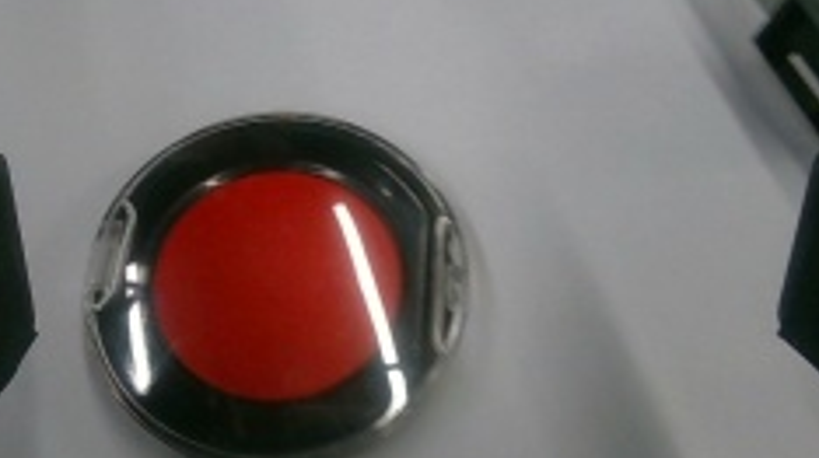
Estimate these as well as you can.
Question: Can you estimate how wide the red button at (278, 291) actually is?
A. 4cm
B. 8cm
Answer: A.

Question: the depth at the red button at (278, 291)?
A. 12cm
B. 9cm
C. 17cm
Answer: A.

